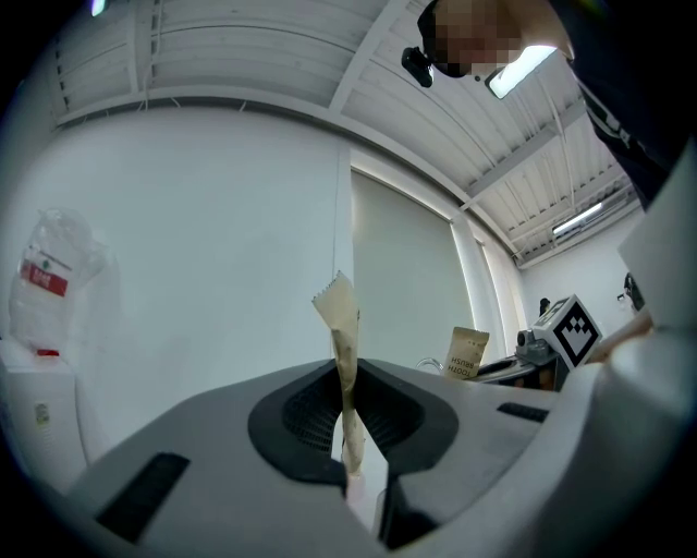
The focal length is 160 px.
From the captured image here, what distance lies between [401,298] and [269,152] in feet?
4.064

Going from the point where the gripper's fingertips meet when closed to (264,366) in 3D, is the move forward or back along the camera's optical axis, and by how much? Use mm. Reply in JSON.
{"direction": "forward", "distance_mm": 339}

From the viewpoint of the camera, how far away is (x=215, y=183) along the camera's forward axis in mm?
579

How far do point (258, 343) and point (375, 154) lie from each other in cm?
177.1

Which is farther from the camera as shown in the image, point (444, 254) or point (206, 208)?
point (444, 254)

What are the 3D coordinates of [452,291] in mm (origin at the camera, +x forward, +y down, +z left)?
(1383, 115, -972)

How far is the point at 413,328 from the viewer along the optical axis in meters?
0.998

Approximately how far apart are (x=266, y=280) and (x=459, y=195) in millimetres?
2363

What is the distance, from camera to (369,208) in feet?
4.093

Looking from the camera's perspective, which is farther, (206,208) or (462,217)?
(462,217)

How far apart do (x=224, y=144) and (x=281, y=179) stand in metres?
0.482

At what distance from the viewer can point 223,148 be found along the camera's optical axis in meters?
0.664

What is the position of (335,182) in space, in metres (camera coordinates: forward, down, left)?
(0.921, -0.591, 0.073)

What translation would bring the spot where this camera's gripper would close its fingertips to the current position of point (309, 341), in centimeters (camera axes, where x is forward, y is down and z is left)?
(43.0, 16.2, 13.9)

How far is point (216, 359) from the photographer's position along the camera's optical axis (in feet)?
1.290

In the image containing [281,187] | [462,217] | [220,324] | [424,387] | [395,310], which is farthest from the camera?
[462,217]

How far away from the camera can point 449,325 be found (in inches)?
46.84

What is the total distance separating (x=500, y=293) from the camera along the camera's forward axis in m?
2.163

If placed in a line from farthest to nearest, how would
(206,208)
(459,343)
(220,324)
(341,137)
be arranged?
(341,137) → (206,208) → (220,324) → (459,343)

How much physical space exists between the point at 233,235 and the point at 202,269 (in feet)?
0.569

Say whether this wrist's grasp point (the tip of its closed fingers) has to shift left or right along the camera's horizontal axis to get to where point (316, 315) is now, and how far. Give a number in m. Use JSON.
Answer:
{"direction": "left", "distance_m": 0.122}

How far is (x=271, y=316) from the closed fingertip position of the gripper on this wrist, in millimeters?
489

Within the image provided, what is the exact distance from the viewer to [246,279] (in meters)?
0.520

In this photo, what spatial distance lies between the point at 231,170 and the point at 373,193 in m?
1.106

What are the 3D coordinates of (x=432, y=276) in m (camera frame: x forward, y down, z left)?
(1.308, -0.025, -0.720)

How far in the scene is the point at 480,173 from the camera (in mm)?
1591

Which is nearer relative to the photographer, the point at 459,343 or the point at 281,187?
the point at 459,343
